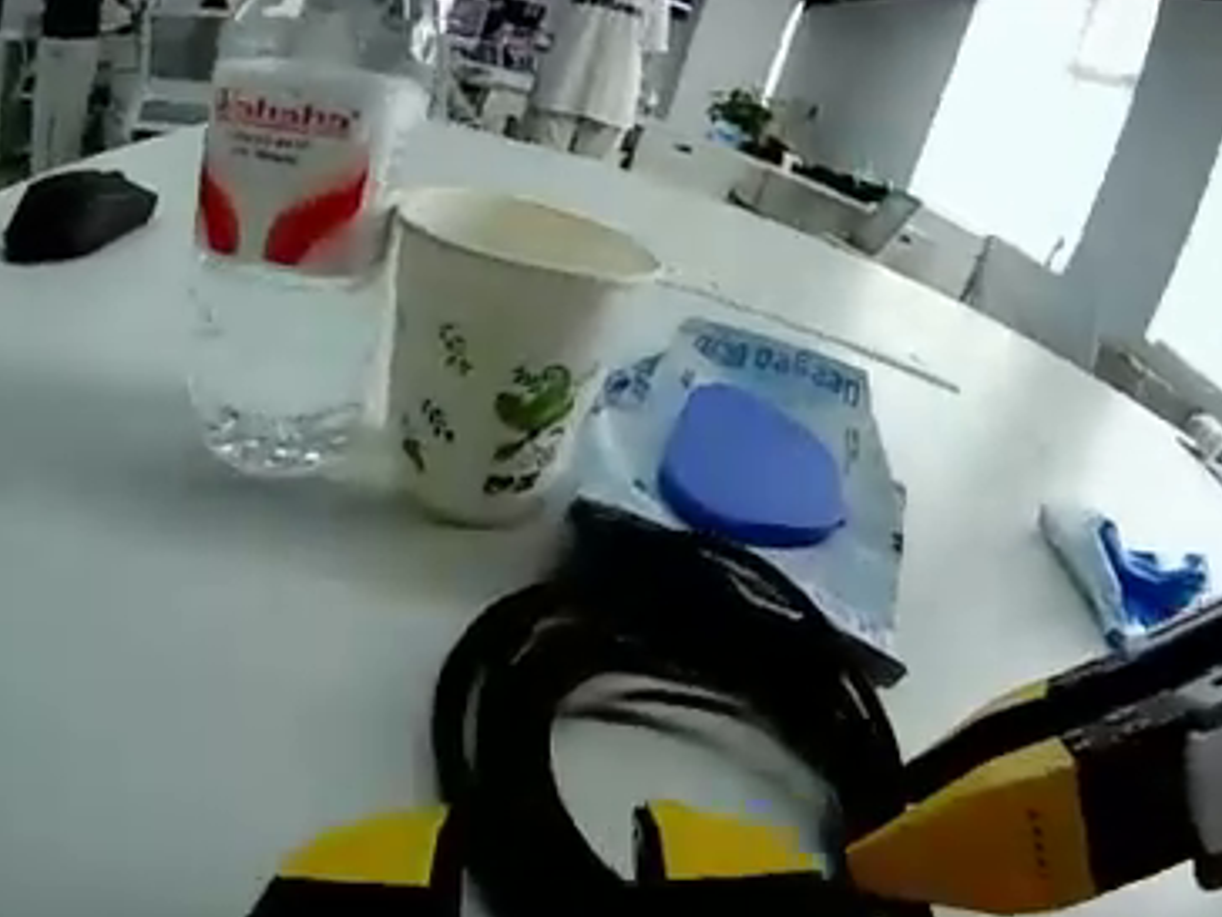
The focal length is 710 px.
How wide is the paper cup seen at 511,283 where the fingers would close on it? 5.3cm.
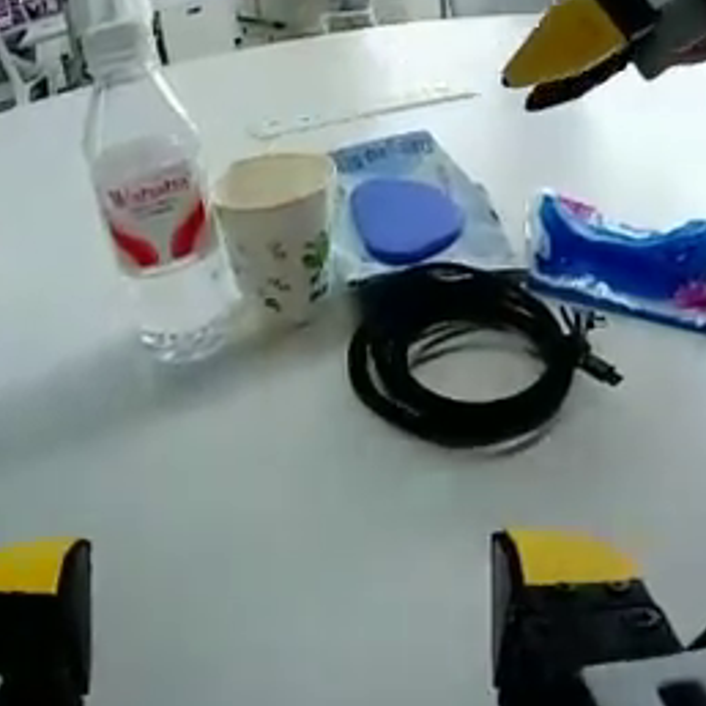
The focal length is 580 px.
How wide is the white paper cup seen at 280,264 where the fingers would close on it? 5.4cm.
